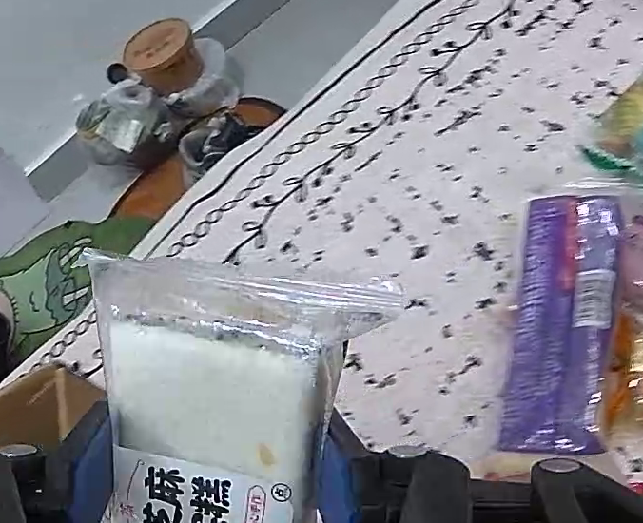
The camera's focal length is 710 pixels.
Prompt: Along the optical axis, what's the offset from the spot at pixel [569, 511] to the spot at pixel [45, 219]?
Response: Depth difference is 121.3 cm.

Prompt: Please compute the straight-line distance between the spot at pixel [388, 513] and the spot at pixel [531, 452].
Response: It comes to 16.5 cm.

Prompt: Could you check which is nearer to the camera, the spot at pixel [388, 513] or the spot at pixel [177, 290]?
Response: The nearer one is the spot at pixel [388, 513].

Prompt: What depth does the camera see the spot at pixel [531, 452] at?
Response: Somewhere near 24.0 cm.

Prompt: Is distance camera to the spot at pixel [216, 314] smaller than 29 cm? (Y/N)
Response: Y

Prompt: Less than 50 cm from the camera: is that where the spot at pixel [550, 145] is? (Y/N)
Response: Y

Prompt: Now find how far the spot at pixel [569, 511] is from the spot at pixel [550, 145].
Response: It comes to 29.4 cm.

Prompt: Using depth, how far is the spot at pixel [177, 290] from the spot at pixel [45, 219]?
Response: The distance is about 127.3 cm.

